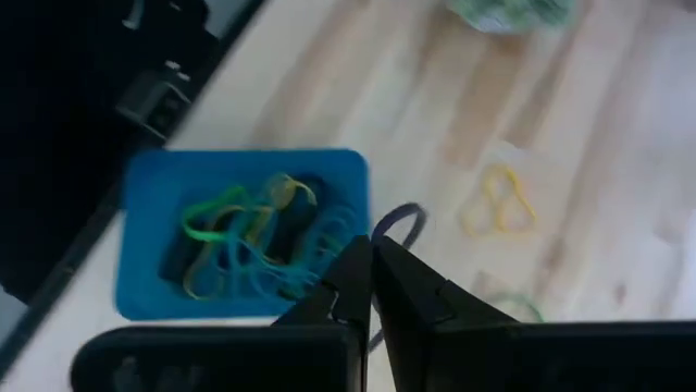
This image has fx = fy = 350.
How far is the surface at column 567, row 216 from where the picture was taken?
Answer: approx. 13.4 in
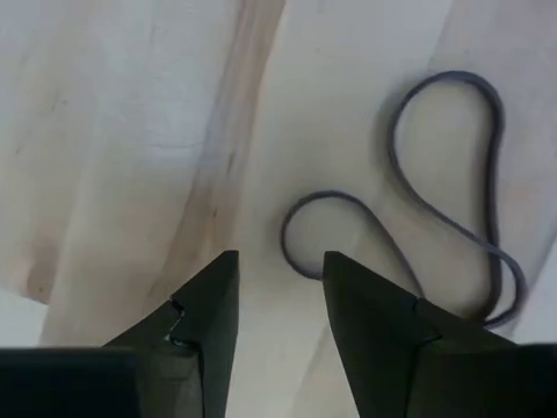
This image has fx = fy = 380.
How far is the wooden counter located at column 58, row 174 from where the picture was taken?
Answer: approx. 4.5 in
